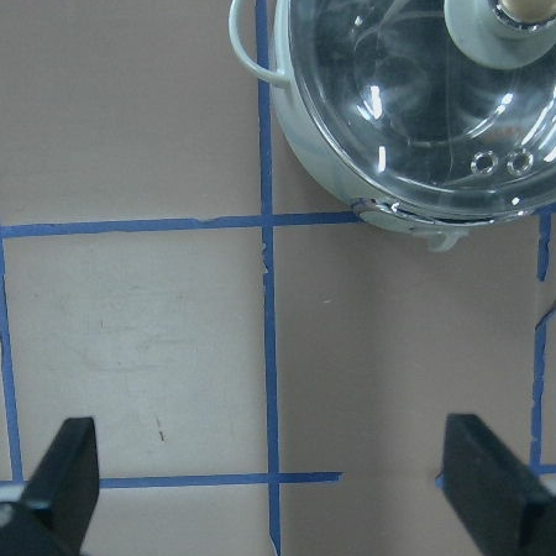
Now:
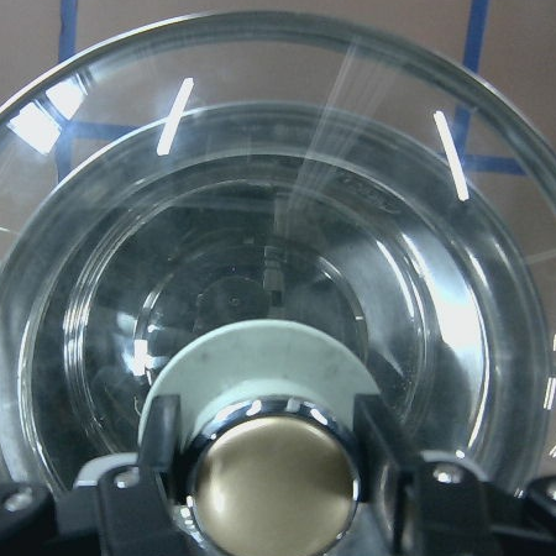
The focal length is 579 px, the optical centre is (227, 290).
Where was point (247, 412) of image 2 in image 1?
out of view
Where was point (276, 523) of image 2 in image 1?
out of view
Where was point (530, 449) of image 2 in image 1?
out of view
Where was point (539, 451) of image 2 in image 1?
out of view
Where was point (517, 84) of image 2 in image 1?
out of view
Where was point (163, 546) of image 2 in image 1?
on the gripper
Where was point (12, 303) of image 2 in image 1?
out of view
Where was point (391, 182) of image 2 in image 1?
out of view
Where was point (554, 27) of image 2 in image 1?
out of view
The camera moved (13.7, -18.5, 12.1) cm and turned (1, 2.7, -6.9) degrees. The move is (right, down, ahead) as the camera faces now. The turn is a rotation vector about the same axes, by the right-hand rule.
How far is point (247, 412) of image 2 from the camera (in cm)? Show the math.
Same point in image 1: out of view, so can't triangulate
Depth ≈ 13.6 cm
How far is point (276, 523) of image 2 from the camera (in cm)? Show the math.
Same point in image 1: out of view, so can't triangulate
Depth ≈ 13.4 cm
